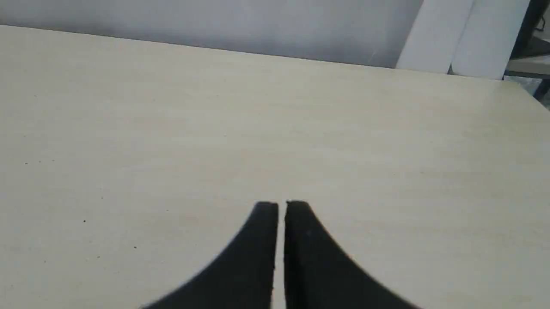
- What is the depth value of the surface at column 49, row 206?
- About 33.3 cm.
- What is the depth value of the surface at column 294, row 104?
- About 55.2 cm.
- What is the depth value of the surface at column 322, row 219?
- About 36.7 cm.
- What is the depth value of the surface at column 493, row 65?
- About 74.3 cm.
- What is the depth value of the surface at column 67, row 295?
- About 27.0 cm.
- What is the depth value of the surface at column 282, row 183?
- About 40.1 cm.
